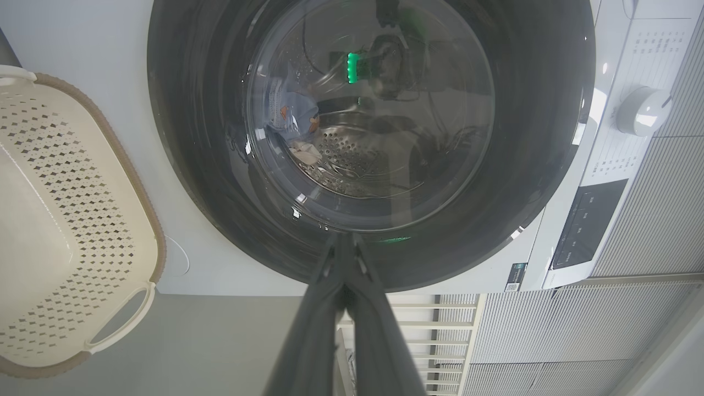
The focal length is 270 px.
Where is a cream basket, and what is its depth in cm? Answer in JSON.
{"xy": [60, 231], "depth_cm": 36.5}
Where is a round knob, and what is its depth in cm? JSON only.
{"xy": [641, 110], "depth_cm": 27.0}
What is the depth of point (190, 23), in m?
0.251
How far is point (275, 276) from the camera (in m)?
0.449
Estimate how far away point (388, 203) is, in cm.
37.4
